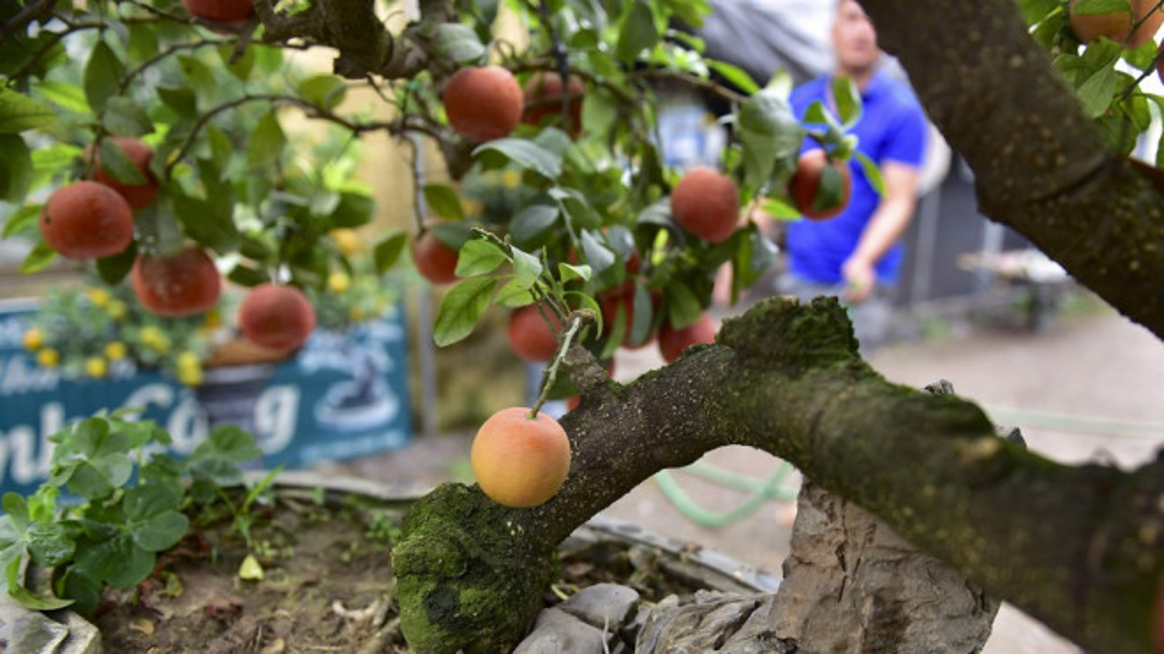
**depth from camera for the knot on branch located at (792, 334)
Answer in a sentence.**
The knot on branch located at (792, 334) sits about 70.2 cm away.

**camera distance: the point at (910, 23) less than the gray stone located at (602, 605)? Reply YES or NO.**
YES

**Let me know the depth of the point at (969, 485). Tell me briefly.**
Depth: 59.6 cm.

**What's farther from the viewpoint: the ripe orange fruit on branch located at (521, 457) or the point at (1133, 505)? Answer in a sentence.**
The ripe orange fruit on branch located at (521, 457) is further away.

**what depth is the point at (916, 30) at
Answer in a sentence.**
The point at (916, 30) sits about 61.6 cm away.

